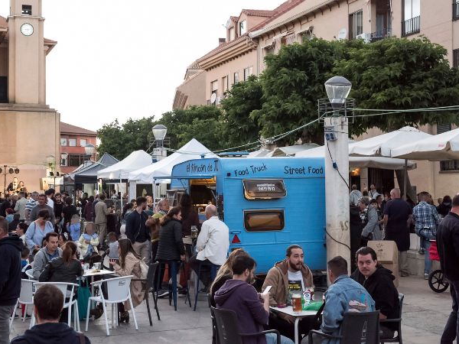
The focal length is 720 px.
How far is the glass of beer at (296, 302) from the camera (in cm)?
776.6
